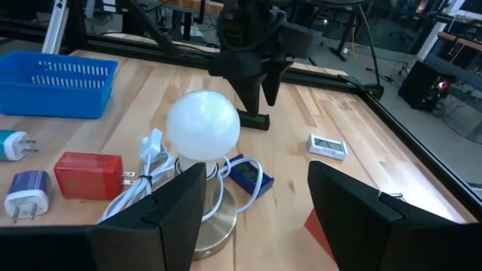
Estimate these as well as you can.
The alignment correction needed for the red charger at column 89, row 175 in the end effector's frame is 16.2 cm left and 6.9 cm down.
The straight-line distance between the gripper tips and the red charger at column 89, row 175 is 21.2 cm.
